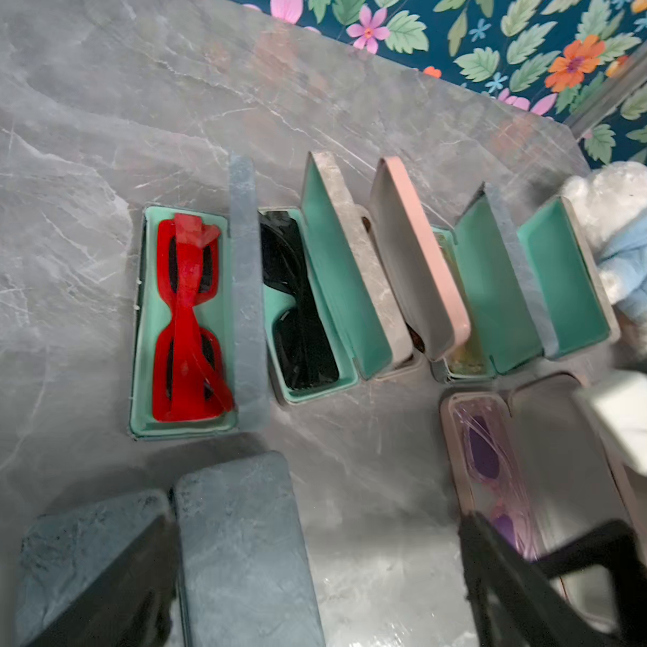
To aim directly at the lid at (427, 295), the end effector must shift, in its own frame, down.
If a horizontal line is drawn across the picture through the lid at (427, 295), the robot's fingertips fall below it.
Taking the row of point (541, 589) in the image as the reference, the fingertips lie above it.
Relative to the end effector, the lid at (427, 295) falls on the right.
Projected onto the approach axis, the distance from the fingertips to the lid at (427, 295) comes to 20.1 centimetres.
